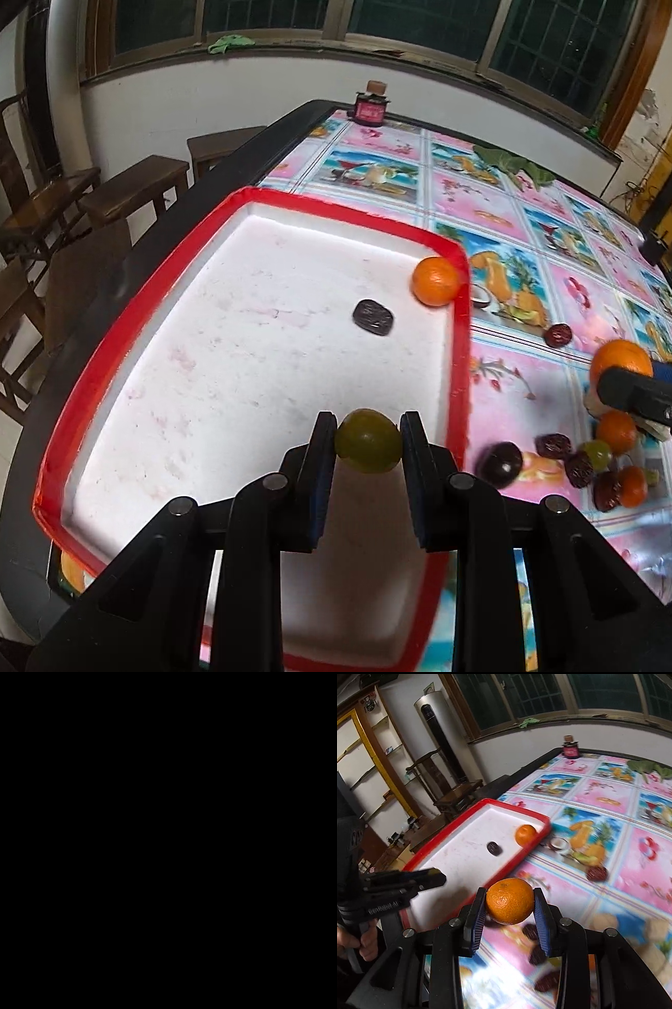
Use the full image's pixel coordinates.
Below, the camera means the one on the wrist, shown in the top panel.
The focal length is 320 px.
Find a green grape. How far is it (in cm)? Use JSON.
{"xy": [368, 442], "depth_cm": 10.9}
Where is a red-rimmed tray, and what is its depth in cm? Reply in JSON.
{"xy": [459, 361], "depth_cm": 19.3}
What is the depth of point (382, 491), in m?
0.154
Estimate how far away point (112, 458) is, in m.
0.128
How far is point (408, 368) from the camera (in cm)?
20.2
